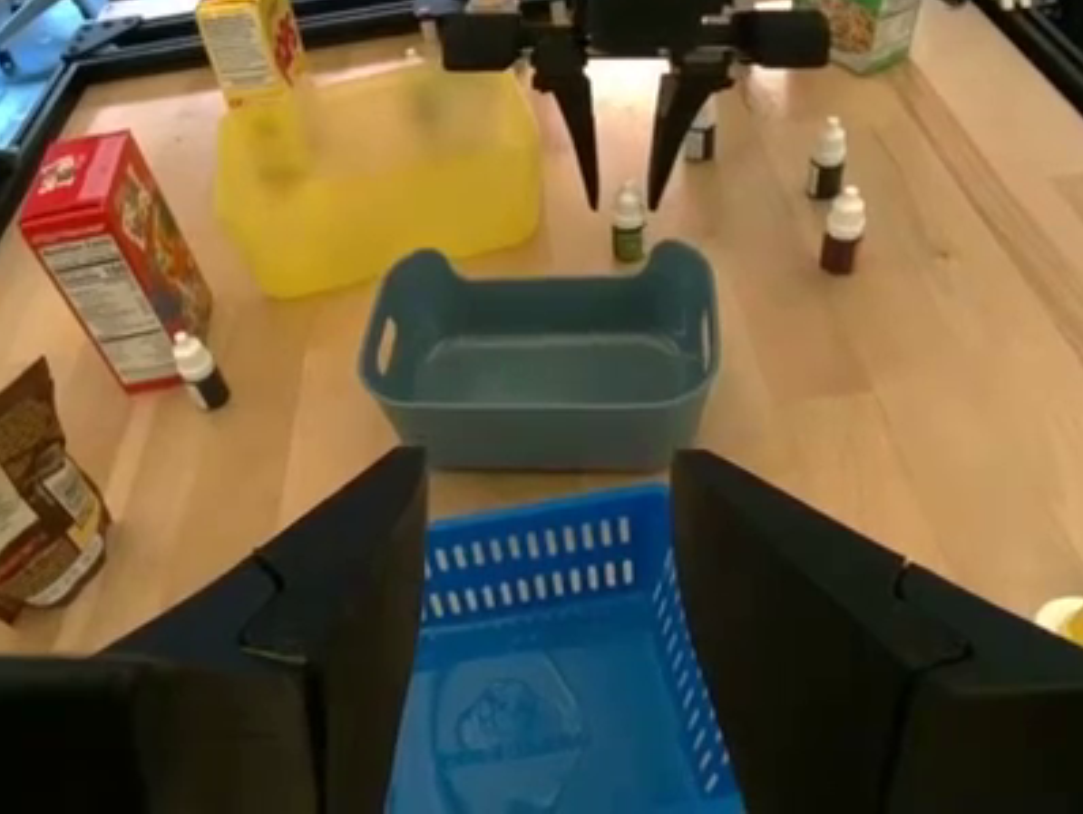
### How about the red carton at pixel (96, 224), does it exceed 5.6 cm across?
Yep

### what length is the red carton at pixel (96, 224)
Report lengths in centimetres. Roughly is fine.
14 cm

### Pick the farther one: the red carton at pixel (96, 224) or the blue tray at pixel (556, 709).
The red carton

